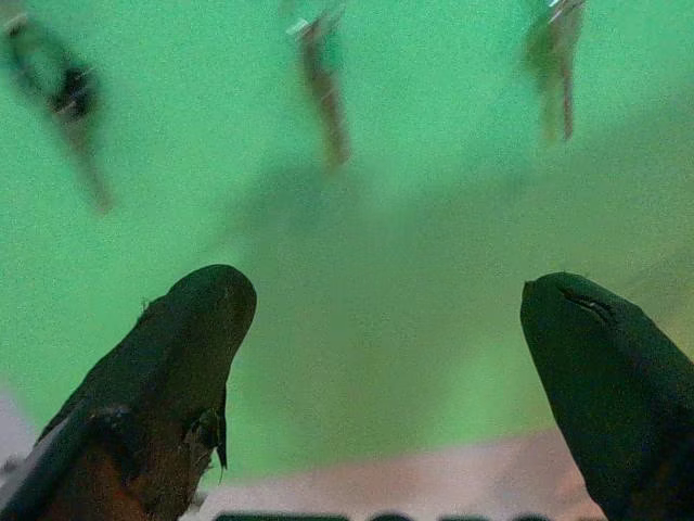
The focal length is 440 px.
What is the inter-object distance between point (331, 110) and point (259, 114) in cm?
2.7

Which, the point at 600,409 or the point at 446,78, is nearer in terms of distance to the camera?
the point at 600,409

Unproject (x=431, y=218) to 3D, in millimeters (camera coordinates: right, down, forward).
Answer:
(36, -18, 198)

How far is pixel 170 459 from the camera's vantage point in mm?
66

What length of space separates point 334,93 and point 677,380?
0.463ft

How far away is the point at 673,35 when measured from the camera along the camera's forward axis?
0.170 meters

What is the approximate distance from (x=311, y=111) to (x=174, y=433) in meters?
0.132

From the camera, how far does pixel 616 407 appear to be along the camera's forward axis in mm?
67

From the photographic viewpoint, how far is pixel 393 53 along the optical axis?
0.533 feet

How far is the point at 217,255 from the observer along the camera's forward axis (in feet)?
0.641

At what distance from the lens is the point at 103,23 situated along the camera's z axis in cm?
14.7

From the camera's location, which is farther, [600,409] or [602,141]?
[602,141]

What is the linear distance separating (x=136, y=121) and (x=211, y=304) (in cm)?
11.6

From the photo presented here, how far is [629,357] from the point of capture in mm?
65

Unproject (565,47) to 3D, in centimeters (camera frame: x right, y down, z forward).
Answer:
(8.1, -8.0, 16.6)

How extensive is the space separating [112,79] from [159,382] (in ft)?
0.450

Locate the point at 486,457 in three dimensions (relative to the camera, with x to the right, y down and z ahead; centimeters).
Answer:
(9.2, 13.4, 29.9)

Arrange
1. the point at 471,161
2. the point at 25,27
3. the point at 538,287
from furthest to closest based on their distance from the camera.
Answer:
the point at 471,161 > the point at 25,27 > the point at 538,287

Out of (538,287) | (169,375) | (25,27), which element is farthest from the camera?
(25,27)

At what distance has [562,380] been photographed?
3.23 inches

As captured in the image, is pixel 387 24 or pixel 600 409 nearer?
pixel 600 409

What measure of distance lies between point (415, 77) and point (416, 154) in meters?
0.030

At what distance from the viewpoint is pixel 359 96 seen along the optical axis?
168 millimetres
